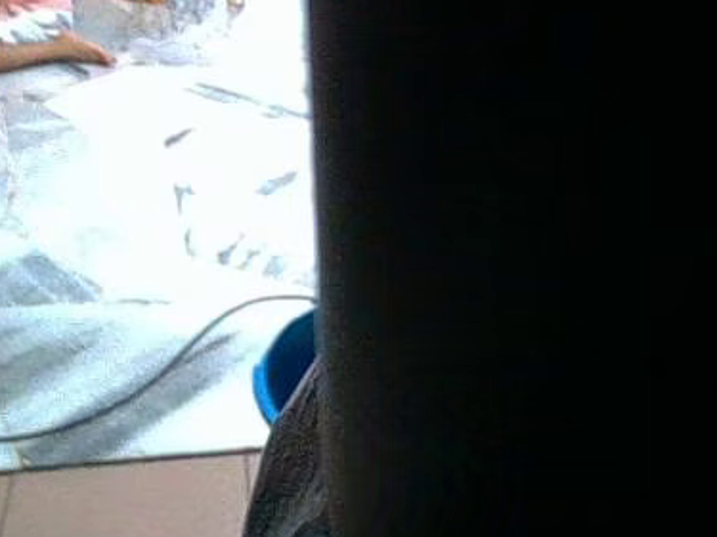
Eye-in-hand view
Give me the difference in range between the spot at pixel (65, 381) and the spot at pixel (532, 350), the first being farther. Tell me briefly. Answer: 1.066 m behind.
Depth reading at the spot at pixel (50, 270)? Tell me briefly. Answer: Its depth is about 1.320 m.
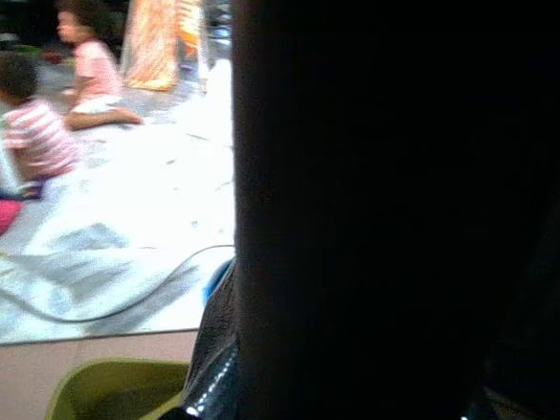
Depth reading at the spot at pixel (49, 335)? Tell me briefly. Answer: Its depth is about 0.926 m.
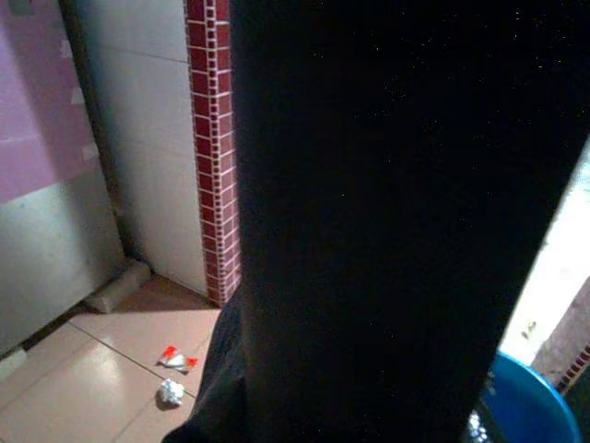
Depth reading at the spot at pixel (489, 213)? Tell me briefly. Answer: Its depth is about 0.060 m.
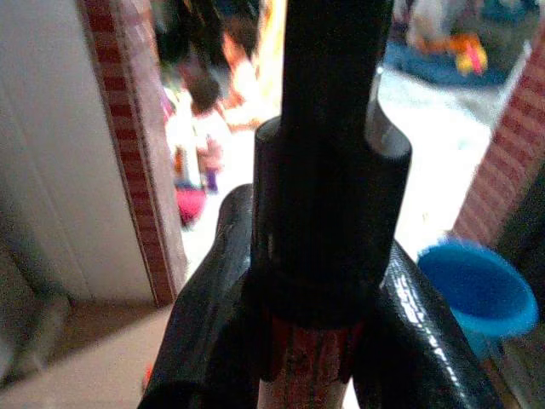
Depth reading at the spot at pixel (522, 318)? Tell me briefly. Answer: Its depth is about 0.755 m.
